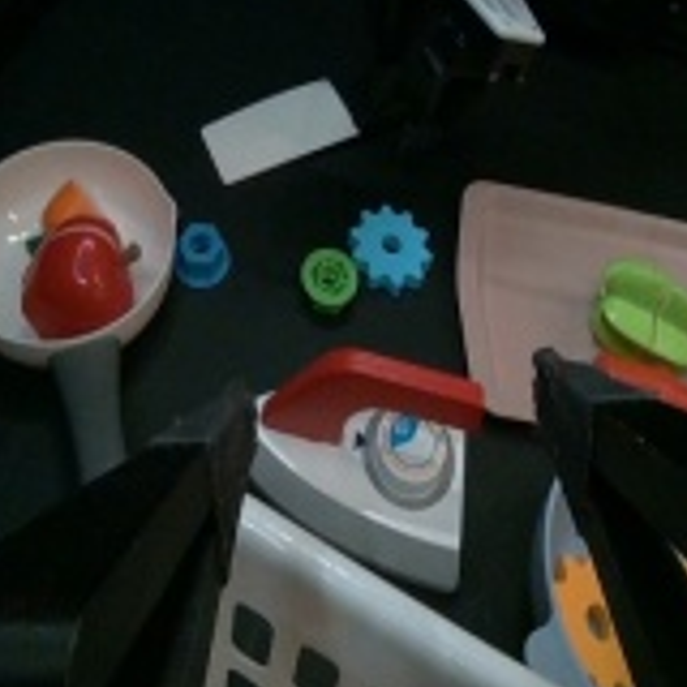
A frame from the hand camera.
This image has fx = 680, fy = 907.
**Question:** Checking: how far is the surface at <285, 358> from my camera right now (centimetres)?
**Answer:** 39.9

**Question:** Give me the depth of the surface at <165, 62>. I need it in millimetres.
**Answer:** 514

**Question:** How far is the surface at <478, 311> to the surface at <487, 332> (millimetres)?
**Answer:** 12

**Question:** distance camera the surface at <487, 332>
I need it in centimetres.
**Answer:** 41.0

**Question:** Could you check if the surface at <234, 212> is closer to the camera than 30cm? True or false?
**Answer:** false

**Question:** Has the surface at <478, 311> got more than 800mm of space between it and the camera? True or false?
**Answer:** false

